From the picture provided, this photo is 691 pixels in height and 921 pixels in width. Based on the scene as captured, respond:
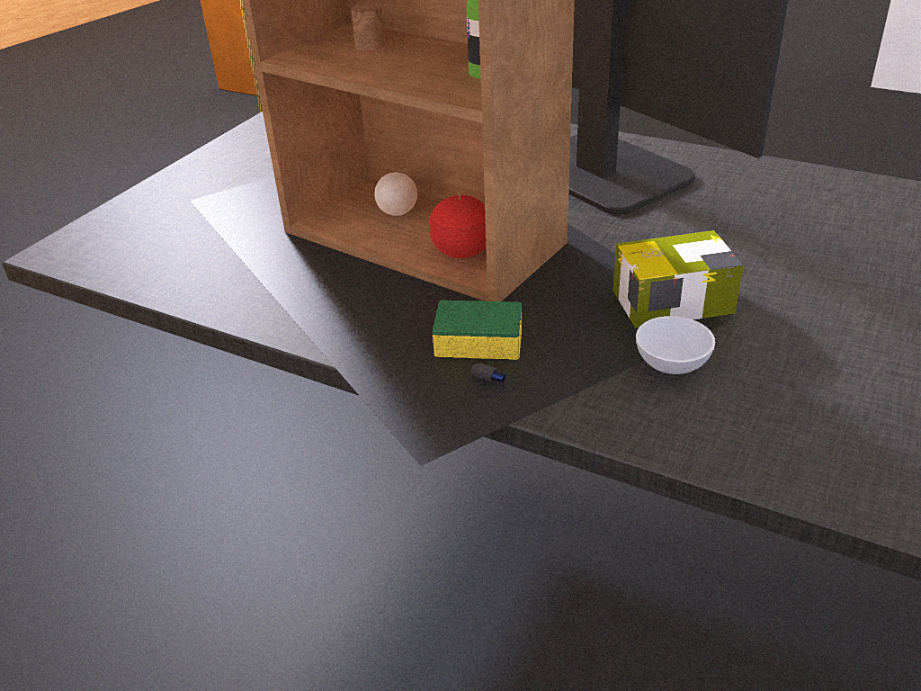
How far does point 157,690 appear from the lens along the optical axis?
1.371 metres

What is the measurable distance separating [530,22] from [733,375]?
41.7cm

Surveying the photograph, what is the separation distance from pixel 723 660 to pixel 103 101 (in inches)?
117.12

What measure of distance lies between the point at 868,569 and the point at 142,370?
1.516 m

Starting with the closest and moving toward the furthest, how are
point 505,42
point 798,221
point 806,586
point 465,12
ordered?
point 505,42 → point 465,12 → point 798,221 → point 806,586

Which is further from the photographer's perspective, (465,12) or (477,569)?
(477,569)

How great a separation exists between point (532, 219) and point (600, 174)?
264mm

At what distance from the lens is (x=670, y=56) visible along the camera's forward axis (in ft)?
3.691

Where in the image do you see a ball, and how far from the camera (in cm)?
(396, 193), 117.1 cm

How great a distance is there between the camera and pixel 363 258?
114.6 cm

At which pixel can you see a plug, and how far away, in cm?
(487, 372), 93.2 cm

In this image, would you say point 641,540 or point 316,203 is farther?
point 641,540

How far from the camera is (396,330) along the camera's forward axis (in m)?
1.019

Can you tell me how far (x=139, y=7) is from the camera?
14.178 feet

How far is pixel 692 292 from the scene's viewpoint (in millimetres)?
987

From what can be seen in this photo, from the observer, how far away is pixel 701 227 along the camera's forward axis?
1.174 metres

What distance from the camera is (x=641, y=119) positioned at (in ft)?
9.849

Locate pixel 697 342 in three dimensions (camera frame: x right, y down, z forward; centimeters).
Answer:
(25.0, -0.3, 95.2)

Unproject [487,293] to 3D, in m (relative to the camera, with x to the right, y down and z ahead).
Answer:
(0.032, -0.060, 1.048)
